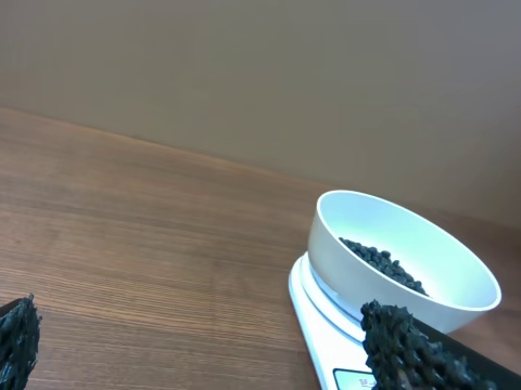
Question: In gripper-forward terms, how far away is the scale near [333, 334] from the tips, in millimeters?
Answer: 151 mm.

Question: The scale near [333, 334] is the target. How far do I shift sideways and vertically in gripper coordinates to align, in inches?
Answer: 4.2 in right, then 6.7 in down.

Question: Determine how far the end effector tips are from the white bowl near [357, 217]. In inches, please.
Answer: 13.7 in.

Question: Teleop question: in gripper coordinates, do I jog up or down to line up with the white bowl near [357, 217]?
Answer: Down.

